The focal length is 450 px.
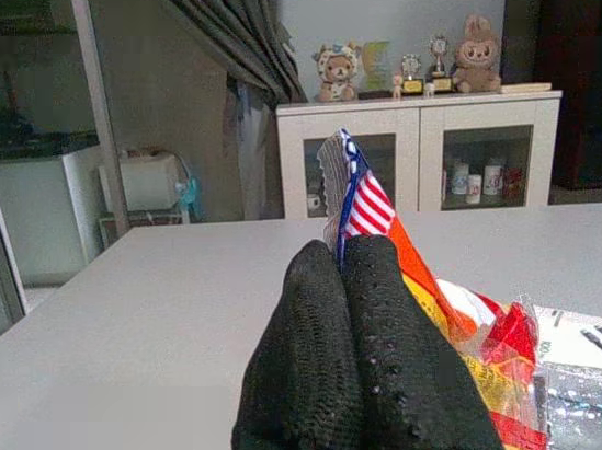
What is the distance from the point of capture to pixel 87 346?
1.440ft

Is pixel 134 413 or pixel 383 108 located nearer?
pixel 134 413

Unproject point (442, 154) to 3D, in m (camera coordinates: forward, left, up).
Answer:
(1.125, -0.357, 0.177)

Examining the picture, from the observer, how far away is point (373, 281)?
0.249 feet

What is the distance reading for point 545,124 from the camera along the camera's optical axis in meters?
1.108

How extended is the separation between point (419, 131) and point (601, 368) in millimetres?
877

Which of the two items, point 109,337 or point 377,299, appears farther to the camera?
point 109,337

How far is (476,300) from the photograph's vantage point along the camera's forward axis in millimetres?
144

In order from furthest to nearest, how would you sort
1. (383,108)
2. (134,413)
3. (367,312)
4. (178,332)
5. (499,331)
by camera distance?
(383,108), (178,332), (134,413), (499,331), (367,312)

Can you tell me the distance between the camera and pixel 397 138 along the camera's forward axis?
1.109 metres

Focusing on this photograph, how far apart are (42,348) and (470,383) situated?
1.576 feet

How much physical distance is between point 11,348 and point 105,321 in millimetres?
89

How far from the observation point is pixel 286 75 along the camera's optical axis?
1.327 m

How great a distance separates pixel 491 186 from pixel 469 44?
42.8 cm

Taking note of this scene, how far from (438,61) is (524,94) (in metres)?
0.317

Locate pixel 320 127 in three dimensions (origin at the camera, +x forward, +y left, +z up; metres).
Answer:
(1.091, -0.048, 0.238)

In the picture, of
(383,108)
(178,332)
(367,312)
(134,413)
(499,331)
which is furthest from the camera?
(383,108)

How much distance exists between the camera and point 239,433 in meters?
0.064

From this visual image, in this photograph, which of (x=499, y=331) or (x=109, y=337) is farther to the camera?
(x=109, y=337)

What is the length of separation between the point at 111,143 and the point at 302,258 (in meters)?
1.487

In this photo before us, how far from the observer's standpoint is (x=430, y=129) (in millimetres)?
1105

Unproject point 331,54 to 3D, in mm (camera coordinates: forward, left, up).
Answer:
(1247, -86, 478)

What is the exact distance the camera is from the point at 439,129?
43.54 inches
